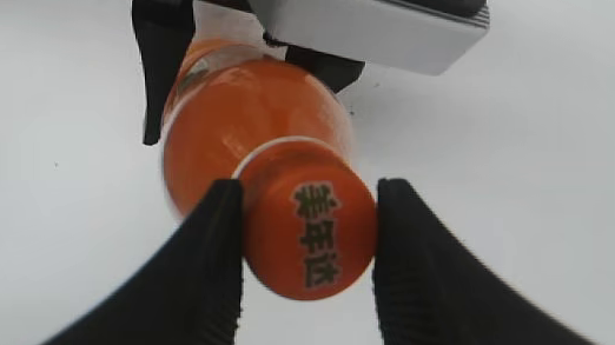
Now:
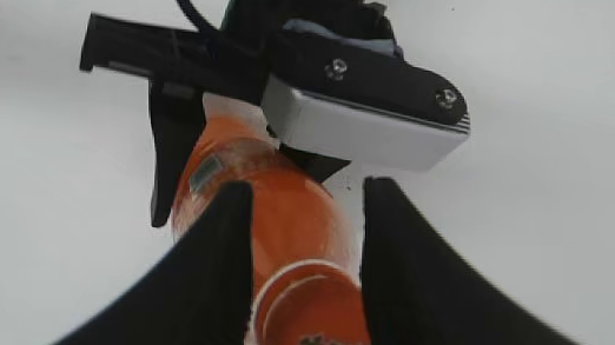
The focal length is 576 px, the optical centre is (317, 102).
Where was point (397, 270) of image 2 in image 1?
on the gripper
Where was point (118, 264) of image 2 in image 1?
[112, 191]
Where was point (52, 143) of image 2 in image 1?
[35, 63]
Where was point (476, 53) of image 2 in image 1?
out of view
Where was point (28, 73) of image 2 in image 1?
out of view
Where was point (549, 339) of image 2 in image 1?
on the gripper
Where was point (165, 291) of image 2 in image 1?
on the gripper
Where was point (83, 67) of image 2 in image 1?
out of view
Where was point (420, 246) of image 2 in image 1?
on the gripper
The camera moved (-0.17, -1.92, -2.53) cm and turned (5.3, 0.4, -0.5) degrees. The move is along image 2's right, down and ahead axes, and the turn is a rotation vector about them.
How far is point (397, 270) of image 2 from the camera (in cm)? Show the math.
In image 1: it moves with the camera, so can't triangulate
Depth by eye ≈ 8.5 cm
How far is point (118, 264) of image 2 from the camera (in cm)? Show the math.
In image 1: (112, 191)
Lens distortion: small
Corrected for the turn = (112, 191) rotated by (-5.3, -0.4, 0.5) degrees = (103, 245)
Disparity in y = 245 - 264 = -19 px
Pixels from centre = 245 - 102 = 143 px
Depth = (focal length × move down - pixels from centre × move ahead) / disparity = (576 × (-1.92) - 143 × (-2.53)) / (-19) = (-1105.92 - (-361.79)) / (-19) = -744.13 / (-19) = 39.2 cm
